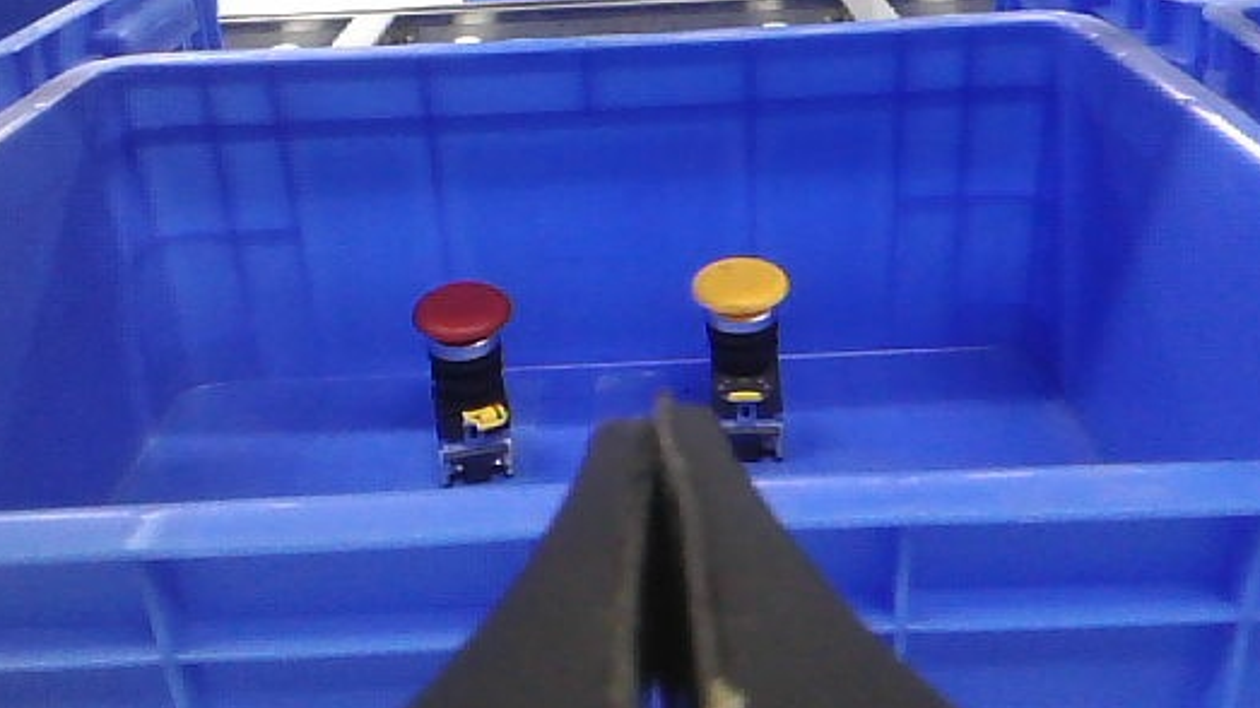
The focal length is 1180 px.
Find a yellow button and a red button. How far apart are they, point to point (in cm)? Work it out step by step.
Yellow button: pixel (738, 287), depth ≈ 46.6 cm
Red button: pixel (466, 316), depth ≈ 46.2 cm
Gap across the image ≈ 10.7 cm
Depth gap = 46.6 − 46.2 = 0.4 cm
Total distance = √(gap across the image² + depth gap²) = √(10.7² + 0.4²) = 10.7 cm
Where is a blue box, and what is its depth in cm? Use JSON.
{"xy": [449, 531], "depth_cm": 21.0}
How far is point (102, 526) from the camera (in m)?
0.219
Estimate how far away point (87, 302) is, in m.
0.477
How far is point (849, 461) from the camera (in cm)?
48.5
